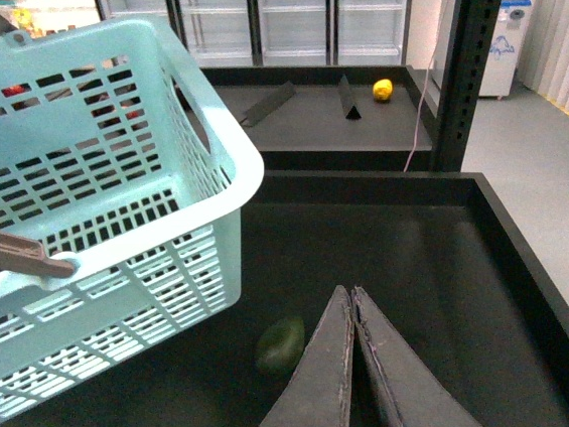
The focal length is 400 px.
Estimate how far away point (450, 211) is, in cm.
83.4
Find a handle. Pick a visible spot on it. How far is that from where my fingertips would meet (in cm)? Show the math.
Where the fingertips would meet: at (348, 301), depth ~ 10.0 cm
Handle: at (17, 254), depth ~ 18.2 cm
Ahead = object depth - fingertip depth = 18.2 - 10.0 = 8.2 cm
Right of the fingertips ~ -14.5 cm
Down from the fingertips ~ -0.3 cm
Total distance = sqrt(ahead**2 + right**2 + down**2) = sqrt(8.2**2 + (-14.5)**2 + (-0.3)**2) = 16.7 cm
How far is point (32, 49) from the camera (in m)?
0.360
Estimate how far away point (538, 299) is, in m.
0.577
